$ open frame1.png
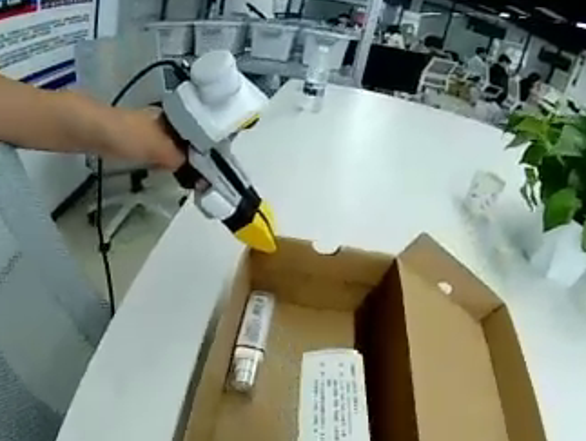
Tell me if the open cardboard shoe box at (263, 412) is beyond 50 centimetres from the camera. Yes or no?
no

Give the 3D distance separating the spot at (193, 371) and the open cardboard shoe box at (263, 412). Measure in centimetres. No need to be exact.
8 centimetres

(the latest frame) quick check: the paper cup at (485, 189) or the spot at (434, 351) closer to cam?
The nearer one is the spot at (434, 351).

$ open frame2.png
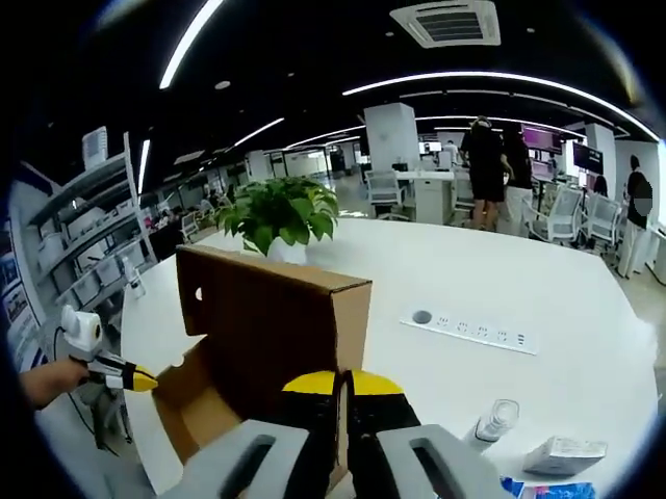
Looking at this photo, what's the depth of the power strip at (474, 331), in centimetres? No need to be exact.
Looks like 35 centimetres.

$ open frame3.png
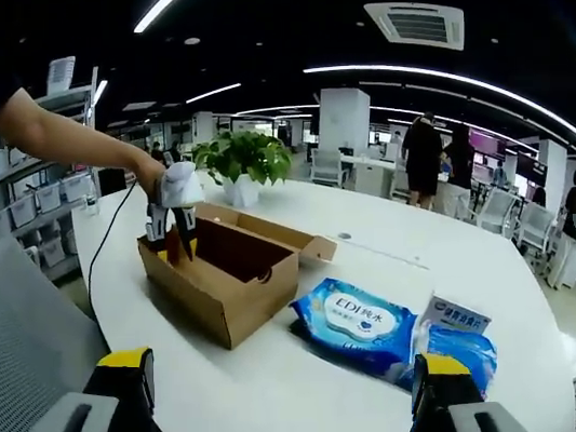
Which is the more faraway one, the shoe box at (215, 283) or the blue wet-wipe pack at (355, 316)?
It's the shoe box.

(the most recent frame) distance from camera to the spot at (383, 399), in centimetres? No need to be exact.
About 19 centimetres from the camera.

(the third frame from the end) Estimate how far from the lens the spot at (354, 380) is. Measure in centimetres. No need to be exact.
14 centimetres, roughly.

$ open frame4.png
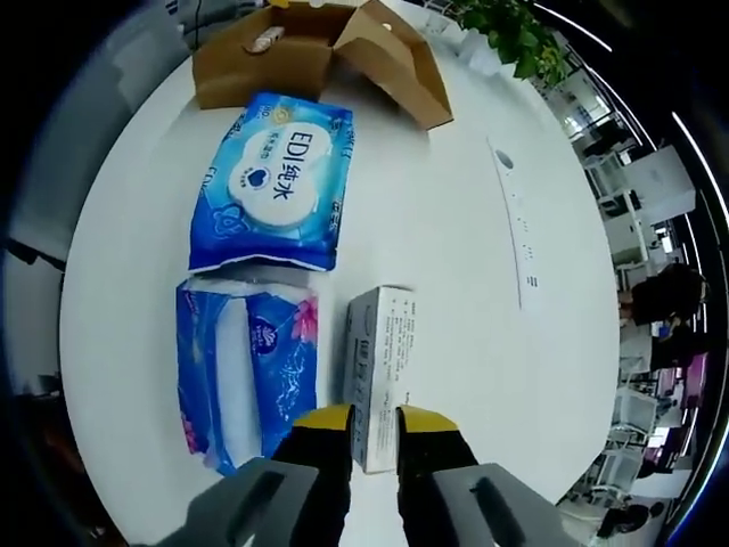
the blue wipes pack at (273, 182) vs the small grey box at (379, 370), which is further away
The blue wipes pack, I'd say.

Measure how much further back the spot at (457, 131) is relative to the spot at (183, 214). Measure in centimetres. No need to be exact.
It's 13 centimetres farther away.

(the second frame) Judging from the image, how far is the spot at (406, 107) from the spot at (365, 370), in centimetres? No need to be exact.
I'd say 599 centimetres.

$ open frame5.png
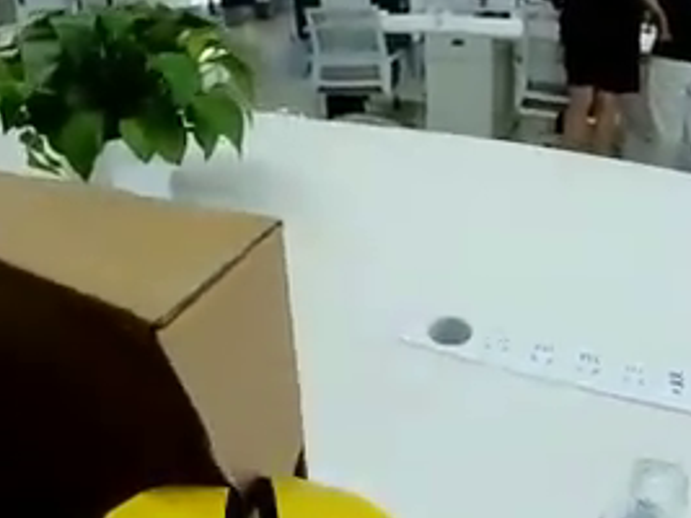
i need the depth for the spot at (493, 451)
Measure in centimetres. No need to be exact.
It's roughly 36 centimetres from the lens.

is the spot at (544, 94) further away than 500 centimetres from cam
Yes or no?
no

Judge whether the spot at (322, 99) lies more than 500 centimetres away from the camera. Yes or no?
no

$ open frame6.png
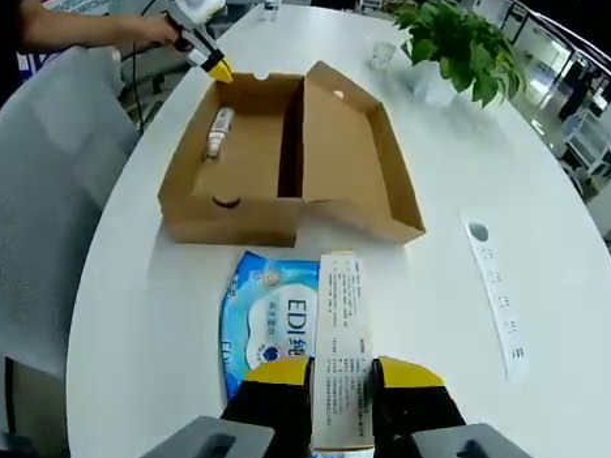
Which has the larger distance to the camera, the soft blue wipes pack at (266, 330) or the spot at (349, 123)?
The spot at (349, 123) is further.

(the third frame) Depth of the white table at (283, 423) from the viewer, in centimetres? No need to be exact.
Depth: 17 centimetres.

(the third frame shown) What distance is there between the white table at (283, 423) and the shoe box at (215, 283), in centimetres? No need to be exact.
~29 centimetres

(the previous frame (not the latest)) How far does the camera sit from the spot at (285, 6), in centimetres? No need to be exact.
The camera is 539 centimetres from the spot at (285, 6).

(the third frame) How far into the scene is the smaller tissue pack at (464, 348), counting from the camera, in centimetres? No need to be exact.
The camera is 18 centimetres from the smaller tissue pack at (464, 348).

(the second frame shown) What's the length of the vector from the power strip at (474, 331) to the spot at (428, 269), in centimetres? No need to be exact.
About 25 centimetres, straight-line.

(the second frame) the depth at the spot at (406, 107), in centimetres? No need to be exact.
Its depth is about 430 centimetres.

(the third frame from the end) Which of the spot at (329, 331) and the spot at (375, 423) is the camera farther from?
The spot at (329, 331), I'd say.

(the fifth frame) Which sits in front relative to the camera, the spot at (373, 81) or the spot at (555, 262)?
The nearer one is the spot at (555, 262).

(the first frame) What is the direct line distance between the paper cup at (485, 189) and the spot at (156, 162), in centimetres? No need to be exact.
It's about 62 centimetres.

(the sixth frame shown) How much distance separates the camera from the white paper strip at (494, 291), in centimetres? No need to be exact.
The depth is 34 centimetres.

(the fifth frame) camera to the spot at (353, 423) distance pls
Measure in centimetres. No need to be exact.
Roughly 39 centimetres.

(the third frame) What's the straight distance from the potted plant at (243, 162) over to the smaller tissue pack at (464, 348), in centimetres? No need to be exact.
About 80 centimetres, straight-line.

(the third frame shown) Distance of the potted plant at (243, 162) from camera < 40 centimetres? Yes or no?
no

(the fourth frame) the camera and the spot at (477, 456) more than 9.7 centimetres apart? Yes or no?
yes

